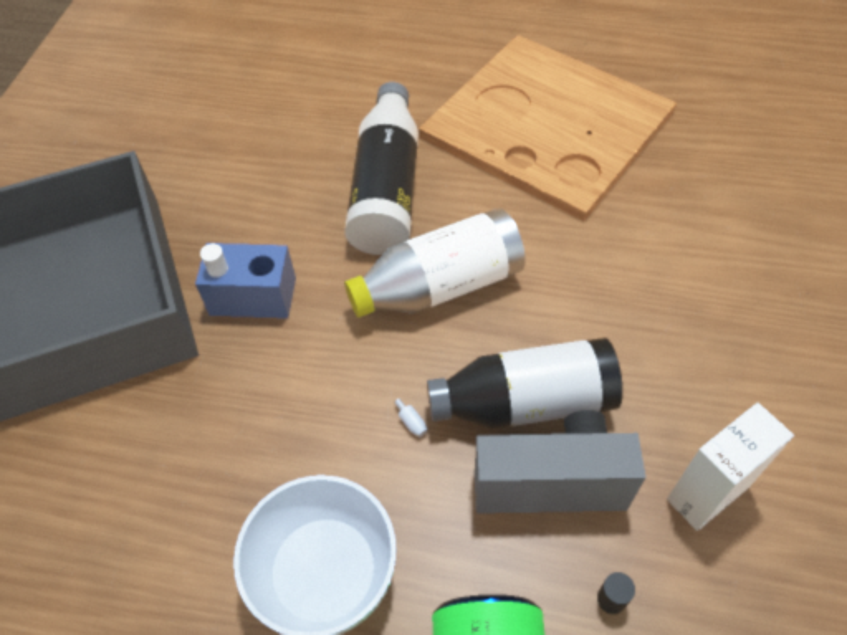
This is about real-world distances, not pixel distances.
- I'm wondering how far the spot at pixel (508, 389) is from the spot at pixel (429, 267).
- 118 mm
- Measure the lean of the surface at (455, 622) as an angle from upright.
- 53°
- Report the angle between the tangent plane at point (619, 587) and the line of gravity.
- 90°
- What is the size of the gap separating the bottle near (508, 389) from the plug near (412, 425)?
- 7 mm
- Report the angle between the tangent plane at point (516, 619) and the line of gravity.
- 63°
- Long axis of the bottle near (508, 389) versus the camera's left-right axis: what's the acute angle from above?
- 9°
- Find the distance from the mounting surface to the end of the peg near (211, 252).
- 21 mm
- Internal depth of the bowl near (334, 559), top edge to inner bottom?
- 37 mm
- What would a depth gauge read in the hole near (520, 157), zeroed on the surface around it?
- 9 mm
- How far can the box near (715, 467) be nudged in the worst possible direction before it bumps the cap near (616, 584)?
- 67 mm
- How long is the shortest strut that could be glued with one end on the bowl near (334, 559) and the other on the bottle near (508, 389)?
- 74 mm
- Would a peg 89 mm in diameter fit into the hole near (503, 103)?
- no
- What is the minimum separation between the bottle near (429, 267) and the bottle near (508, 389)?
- 63 mm
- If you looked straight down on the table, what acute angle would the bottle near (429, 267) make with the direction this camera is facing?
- 68°
